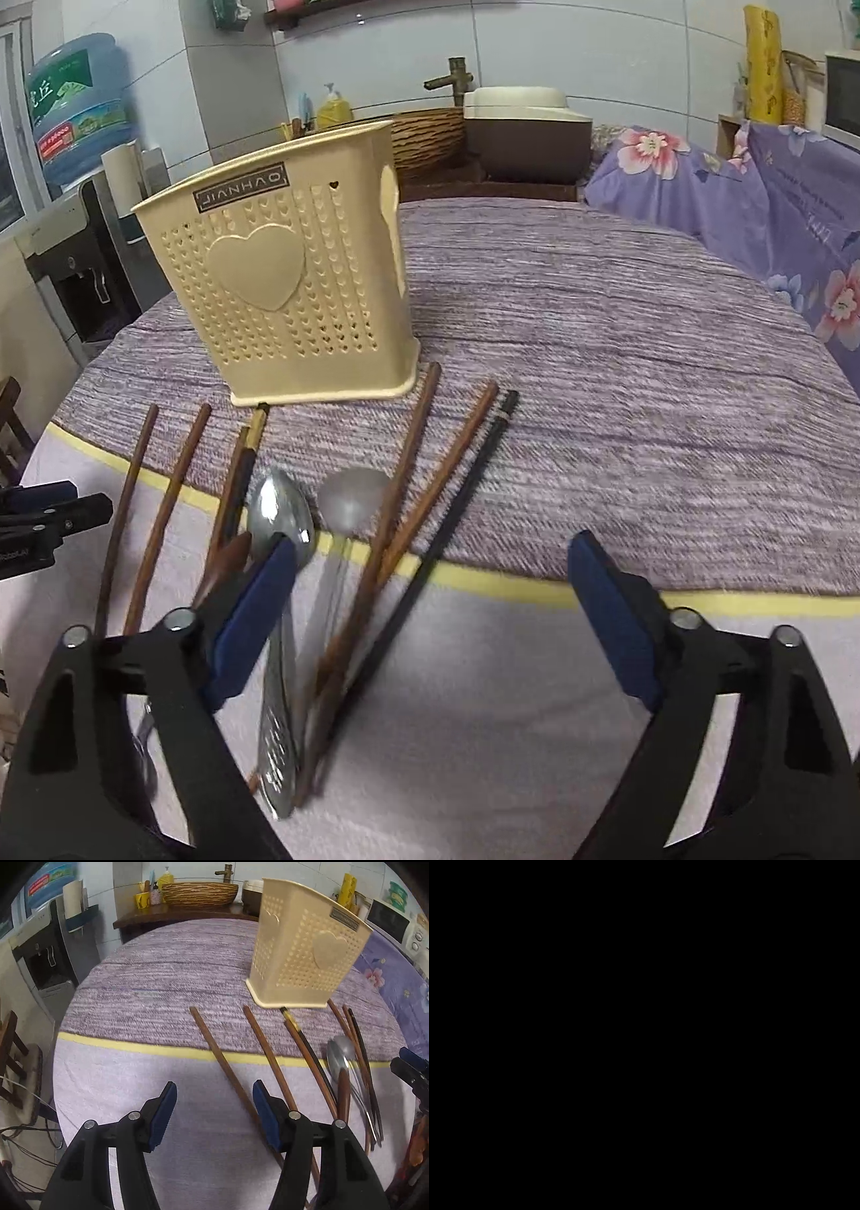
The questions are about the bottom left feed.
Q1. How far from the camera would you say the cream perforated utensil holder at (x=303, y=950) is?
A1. I'd estimate 13.1 centimetres.

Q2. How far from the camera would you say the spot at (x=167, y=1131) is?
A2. I'd estimate 11.5 centimetres.

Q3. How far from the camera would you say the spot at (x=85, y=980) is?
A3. I'd estimate 21.8 centimetres.

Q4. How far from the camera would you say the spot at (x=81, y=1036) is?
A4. I'd estimate 15.5 centimetres.

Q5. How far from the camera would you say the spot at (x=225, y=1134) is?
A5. I'd estimate 11.8 centimetres.

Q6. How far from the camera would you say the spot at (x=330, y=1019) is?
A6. I'd estimate 20.4 centimetres.

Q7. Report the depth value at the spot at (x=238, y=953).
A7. Maybe 28.2 centimetres.

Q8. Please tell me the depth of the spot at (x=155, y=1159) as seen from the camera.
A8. The camera is 10.0 centimetres from the spot at (x=155, y=1159).

